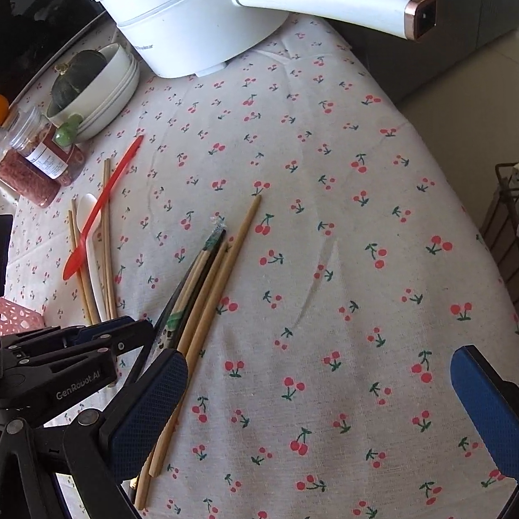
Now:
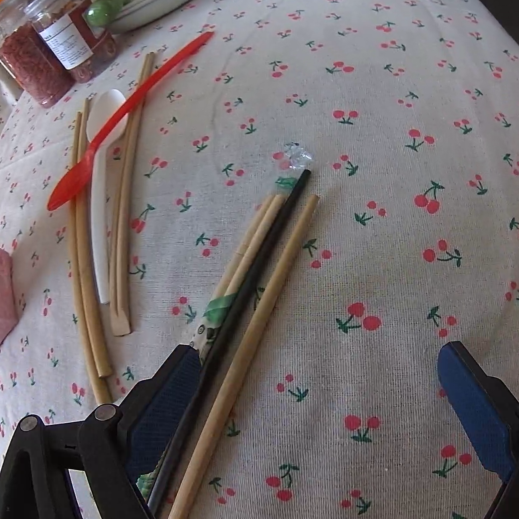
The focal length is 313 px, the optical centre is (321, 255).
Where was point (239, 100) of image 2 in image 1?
[161, 188]
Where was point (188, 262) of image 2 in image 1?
[145, 293]
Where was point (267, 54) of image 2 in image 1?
[176, 148]
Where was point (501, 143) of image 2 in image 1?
[319, 168]
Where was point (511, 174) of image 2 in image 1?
[324, 190]
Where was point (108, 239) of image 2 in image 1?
[103, 290]
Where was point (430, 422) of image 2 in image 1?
[272, 362]
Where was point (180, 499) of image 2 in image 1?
hidden
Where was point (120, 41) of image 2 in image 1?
[85, 148]
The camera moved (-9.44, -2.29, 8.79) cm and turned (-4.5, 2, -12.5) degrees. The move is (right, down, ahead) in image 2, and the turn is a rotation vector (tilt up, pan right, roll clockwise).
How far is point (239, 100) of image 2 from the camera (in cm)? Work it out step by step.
In image 1: (161, 188)
Lens distortion: too large to triangulate
Depth by eye ≈ 17.3 cm
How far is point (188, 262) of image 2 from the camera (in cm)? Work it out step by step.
In image 1: (145, 293)
Lens distortion: too large to triangulate
Depth by eye ≈ 14.1 cm
